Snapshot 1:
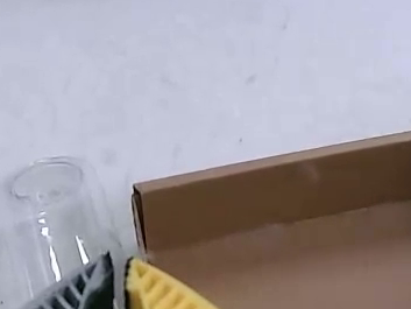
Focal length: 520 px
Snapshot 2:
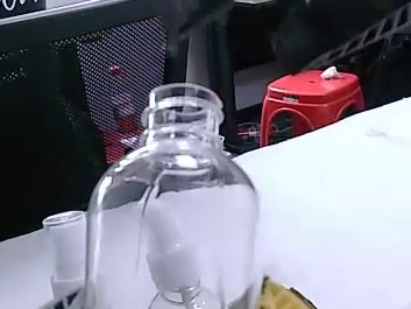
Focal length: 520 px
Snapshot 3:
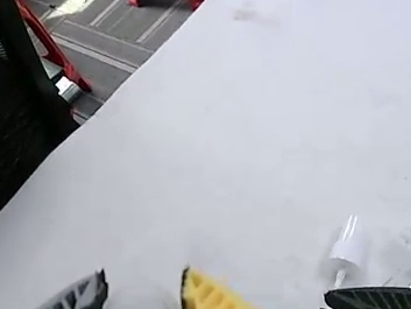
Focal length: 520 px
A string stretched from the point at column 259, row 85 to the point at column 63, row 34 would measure 66in.
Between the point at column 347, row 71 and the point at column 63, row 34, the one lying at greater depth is the point at column 63, row 34.
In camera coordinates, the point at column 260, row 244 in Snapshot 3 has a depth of 17in.
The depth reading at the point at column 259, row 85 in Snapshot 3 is 22in.
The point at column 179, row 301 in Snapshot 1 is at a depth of 5in.
